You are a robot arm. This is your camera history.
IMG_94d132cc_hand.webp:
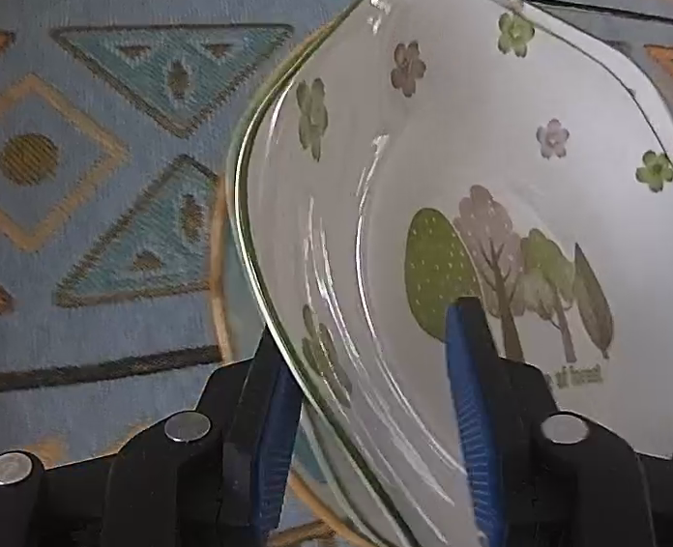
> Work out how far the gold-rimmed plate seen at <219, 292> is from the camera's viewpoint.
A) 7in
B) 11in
A) 7in
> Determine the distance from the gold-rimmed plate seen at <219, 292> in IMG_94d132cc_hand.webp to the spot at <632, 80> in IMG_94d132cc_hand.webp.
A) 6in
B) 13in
A) 6in
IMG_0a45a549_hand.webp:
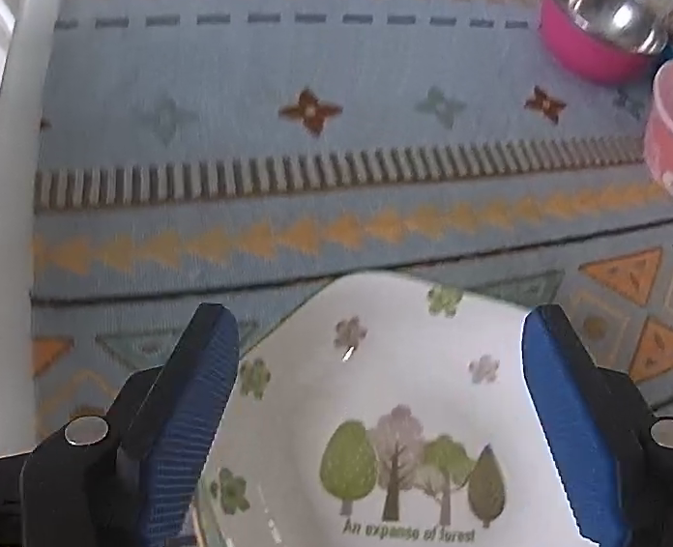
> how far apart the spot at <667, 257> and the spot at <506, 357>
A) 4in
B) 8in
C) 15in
B) 8in
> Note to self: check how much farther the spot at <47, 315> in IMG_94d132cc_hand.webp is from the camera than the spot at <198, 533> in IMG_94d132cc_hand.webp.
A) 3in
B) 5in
A) 3in
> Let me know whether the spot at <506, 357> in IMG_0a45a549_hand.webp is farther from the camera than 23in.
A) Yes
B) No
B) No
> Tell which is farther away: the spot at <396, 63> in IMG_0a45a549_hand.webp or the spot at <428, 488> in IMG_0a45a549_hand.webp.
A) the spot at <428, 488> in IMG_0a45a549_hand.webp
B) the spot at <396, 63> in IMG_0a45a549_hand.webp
B) the spot at <396, 63> in IMG_0a45a549_hand.webp
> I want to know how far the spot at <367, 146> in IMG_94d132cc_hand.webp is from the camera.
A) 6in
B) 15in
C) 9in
A) 6in
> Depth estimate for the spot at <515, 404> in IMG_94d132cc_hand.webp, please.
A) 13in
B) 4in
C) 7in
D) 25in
B) 4in
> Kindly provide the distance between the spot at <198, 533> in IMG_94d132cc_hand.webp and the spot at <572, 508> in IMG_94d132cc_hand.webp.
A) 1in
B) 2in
B) 2in
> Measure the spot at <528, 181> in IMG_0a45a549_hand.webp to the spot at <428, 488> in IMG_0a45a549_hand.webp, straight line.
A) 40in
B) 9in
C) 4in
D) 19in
B) 9in
